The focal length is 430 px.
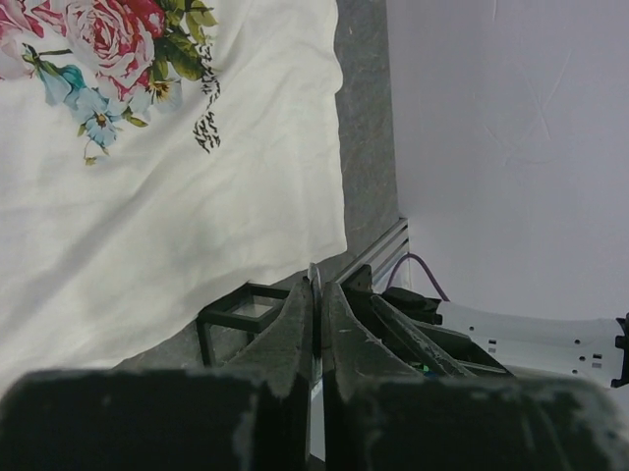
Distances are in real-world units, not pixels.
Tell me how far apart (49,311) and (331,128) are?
1.292 ft

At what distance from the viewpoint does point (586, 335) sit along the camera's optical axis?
17.52 inches

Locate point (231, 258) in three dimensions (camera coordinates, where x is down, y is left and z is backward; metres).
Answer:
(0.022, 0.079, -0.407)

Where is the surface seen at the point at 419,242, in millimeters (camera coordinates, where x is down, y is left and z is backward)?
(15, -213, -857)

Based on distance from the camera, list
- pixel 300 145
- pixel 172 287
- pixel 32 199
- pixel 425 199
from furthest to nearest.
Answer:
pixel 425 199 → pixel 300 145 → pixel 172 287 → pixel 32 199

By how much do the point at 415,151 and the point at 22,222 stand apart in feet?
2.208

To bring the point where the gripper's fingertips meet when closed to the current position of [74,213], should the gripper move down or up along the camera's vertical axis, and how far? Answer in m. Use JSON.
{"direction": "up", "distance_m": 0.033}

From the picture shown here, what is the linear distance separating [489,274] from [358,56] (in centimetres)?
47.3

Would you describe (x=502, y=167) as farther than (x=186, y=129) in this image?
Yes

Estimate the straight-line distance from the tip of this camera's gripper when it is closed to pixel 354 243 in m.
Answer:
0.504

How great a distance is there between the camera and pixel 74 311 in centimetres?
27.9

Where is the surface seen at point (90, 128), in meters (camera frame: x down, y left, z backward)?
(-0.071, 0.147, -0.281)

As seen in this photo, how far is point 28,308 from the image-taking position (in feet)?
0.835

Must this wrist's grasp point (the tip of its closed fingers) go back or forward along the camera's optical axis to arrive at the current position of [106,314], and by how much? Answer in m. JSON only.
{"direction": "forward", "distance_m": 0.150}

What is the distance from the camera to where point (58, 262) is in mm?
269

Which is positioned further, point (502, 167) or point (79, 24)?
point (502, 167)

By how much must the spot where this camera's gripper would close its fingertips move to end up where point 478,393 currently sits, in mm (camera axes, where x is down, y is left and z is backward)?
(-7, -11, 117)

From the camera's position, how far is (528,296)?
78.7 centimetres

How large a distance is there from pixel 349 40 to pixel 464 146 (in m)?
0.294

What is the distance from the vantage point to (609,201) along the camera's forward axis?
2.198 feet

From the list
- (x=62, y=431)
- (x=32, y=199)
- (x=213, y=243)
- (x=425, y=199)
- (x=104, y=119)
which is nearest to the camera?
(x=62, y=431)

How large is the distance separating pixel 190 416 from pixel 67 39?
1.002 feet

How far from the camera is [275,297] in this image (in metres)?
0.407

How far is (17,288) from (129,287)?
0.075 metres

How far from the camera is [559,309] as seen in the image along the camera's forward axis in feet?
2.515

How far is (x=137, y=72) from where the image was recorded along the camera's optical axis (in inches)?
12.12

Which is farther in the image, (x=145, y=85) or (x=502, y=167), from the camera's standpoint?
(x=502, y=167)
